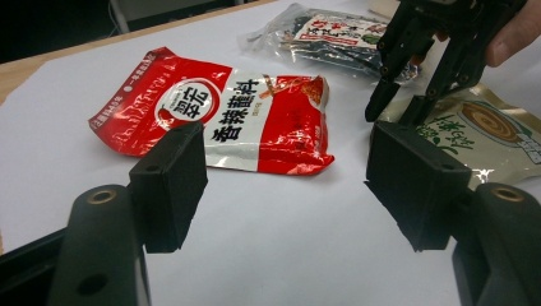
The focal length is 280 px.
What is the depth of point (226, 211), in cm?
21.1
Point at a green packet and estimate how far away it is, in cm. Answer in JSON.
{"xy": [485, 130], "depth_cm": 25.5}
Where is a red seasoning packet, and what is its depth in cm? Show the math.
Pixel: (259, 111)
Opposite edges: (113, 96), (325, 125)
Size in pixels = √((325 - 113)² + (125 - 96)²) = 214 px
Actual size ≈ 21.3 cm
Depth = focal length × actual size / size in pixels = 280 × 21.3 / 214 = 27.9 cm
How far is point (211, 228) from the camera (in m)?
0.20
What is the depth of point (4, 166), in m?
0.24
